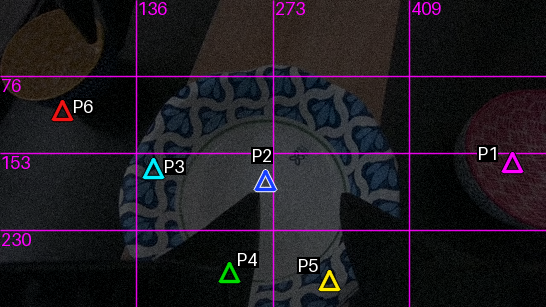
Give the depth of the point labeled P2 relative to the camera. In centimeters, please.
That's 22.1 cm.

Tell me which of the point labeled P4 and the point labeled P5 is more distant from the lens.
The point labeled P5, by depth.

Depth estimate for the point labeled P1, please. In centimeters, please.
About 26.5 cm from the camera.

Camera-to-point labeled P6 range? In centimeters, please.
34.2 cm.

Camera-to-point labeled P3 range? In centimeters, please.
It's roughly 19.5 cm from the lens.

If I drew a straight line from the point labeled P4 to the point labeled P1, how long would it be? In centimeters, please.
~31.5 cm

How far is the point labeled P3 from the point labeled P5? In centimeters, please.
Approximately 13.9 cm.

